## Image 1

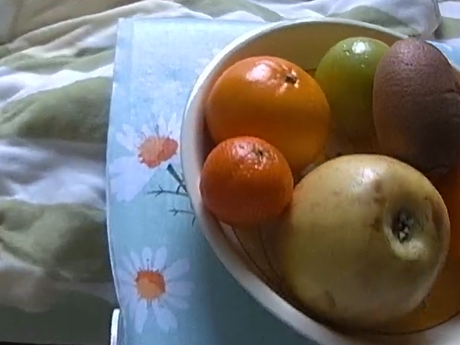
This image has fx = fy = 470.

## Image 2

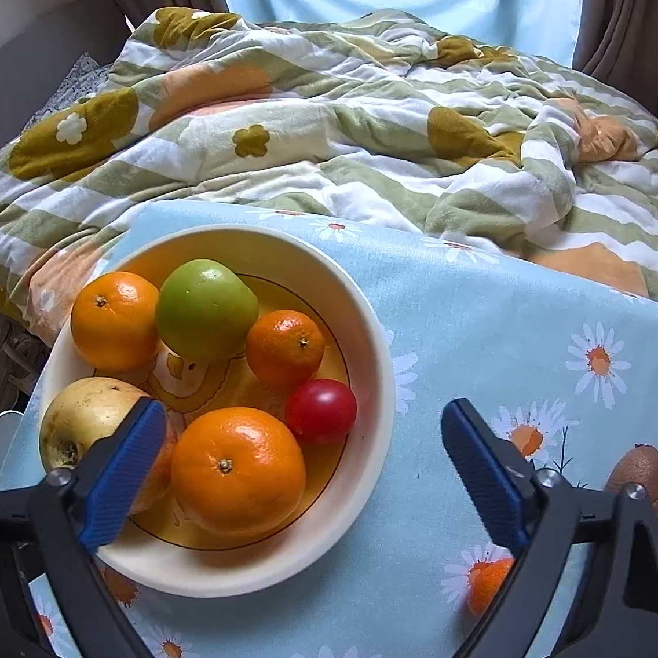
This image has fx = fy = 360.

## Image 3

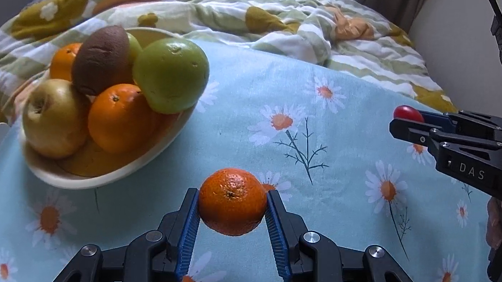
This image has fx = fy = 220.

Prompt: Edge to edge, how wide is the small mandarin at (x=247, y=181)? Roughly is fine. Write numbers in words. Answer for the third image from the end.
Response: Thirty-six millimetres

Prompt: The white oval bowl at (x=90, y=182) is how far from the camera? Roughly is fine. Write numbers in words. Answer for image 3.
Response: One hundred twenty-nine millimetres

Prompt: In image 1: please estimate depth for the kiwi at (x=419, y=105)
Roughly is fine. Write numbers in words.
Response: One hundred seventy-four millimetres

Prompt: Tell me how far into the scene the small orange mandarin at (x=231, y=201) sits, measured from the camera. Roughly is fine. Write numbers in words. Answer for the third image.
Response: One hundred millimetres

